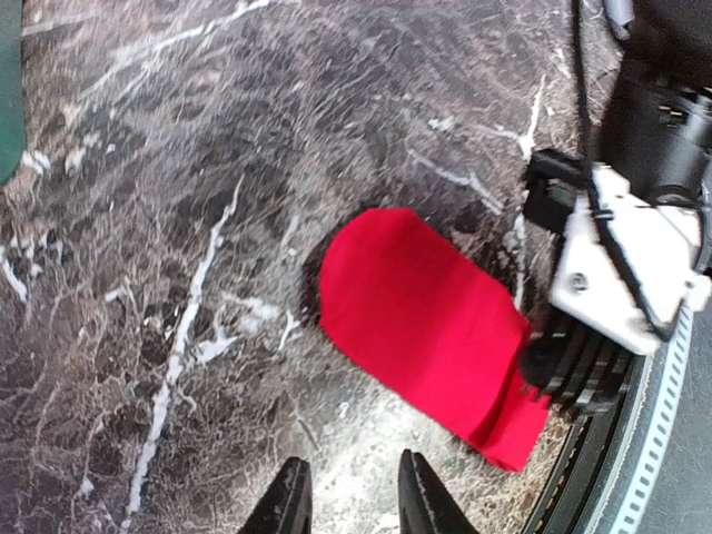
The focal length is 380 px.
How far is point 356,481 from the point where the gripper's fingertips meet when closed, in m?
0.088

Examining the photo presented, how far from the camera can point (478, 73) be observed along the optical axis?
0.837 ft

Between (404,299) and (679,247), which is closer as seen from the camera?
(679,247)

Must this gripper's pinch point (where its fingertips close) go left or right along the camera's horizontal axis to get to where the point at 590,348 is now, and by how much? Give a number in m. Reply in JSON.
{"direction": "right", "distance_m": 0.067}

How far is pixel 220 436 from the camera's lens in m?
0.154

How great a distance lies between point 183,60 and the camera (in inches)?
7.79

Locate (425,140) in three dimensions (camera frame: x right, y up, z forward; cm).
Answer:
(4.8, 7.8, 22.2)

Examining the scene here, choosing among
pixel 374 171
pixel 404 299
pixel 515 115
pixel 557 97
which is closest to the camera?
pixel 404 299

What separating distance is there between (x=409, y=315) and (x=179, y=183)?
0.134 metres

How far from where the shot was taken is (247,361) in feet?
0.545

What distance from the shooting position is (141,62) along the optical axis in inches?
7.52

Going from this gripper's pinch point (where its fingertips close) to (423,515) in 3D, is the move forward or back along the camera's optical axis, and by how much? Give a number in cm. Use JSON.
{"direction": "back", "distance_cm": 3.0}

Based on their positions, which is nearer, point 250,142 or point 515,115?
point 250,142

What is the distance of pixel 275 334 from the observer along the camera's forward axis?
172mm

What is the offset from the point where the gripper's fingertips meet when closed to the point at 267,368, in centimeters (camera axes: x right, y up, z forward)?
(-3.8, 0.6, 7.7)

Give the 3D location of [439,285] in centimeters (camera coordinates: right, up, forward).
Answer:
(4.7, -0.9, 19.1)

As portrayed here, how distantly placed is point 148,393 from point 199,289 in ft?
0.178

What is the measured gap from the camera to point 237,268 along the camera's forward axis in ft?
0.576

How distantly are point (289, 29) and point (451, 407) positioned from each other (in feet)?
0.829

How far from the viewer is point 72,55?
0.181m

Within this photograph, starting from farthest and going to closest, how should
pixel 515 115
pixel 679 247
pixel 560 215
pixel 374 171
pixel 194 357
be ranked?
1. pixel 515 115
2. pixel 374 171
3. pixel 194 357
4. pixel 560 215
5. pixel 679 247

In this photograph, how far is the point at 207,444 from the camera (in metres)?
0.152

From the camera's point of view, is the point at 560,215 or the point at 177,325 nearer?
the point at 560,215

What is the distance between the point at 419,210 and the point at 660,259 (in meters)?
0.132

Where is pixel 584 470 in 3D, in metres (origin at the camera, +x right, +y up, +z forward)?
(0.155, -0.132, 0.192)

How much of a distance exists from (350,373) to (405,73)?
0.194m

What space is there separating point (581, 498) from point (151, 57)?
1.303ft
